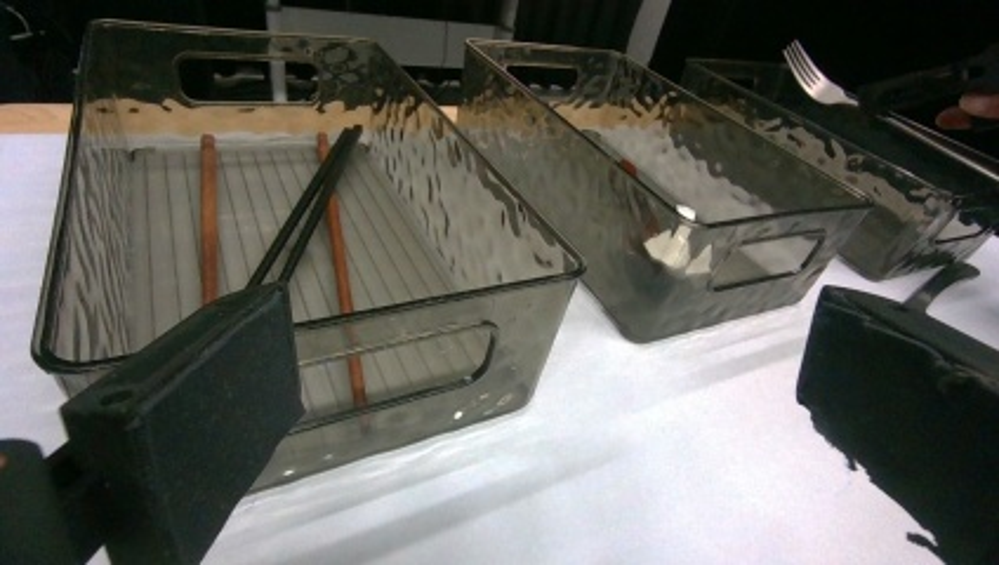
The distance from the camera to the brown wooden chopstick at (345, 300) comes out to 24.8 cm.
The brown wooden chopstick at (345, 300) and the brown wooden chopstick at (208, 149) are 16.7 cm apart.
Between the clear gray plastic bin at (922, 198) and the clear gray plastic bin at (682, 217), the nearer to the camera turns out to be the clear gray plastic bin at (682, 217).
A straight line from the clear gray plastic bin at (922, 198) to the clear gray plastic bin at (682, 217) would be 23.6 cm long.
